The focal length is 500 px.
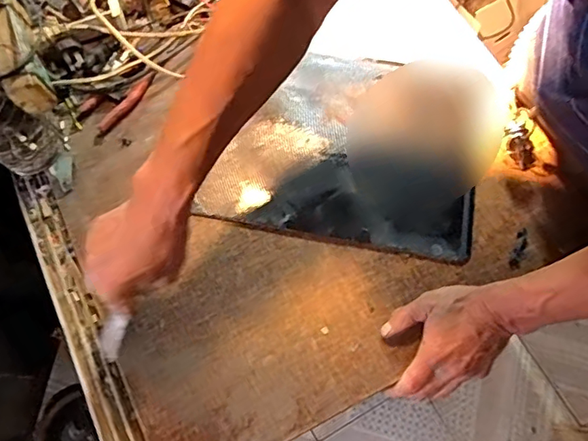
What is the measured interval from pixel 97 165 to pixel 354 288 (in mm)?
344

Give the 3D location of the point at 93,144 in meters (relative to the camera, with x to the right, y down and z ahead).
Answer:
(-0.254, -0.097, 0.635)

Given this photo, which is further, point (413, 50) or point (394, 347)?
point (413, 50)

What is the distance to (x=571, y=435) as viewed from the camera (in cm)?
125.7

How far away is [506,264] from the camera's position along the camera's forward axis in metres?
0.586

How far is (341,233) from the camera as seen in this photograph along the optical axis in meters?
0.597

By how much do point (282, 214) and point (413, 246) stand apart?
159 millimetres

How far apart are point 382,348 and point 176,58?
0.452 metres

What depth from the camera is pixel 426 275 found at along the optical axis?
22.71 inches

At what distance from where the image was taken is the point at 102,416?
0.534m

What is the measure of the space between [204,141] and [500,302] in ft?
1.087

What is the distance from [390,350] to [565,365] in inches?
42.80

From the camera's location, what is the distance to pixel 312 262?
577 millimetres

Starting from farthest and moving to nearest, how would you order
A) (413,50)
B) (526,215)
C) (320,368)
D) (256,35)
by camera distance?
1. (413,50)
2. (526,215)
3. (320,368)
4. (256,35)

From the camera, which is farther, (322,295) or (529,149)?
(529,149)

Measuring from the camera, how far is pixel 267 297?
0.563 metres

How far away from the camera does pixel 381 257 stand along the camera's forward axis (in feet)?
1.916

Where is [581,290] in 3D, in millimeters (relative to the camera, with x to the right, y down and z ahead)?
(254, 62, 442)

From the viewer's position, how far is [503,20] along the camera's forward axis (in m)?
1.404

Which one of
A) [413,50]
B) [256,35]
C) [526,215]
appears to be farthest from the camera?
[413,50]

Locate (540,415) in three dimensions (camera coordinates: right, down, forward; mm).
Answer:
(627, 497, 1276)

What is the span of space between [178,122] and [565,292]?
1.220 feet

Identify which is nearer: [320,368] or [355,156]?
[320,368]
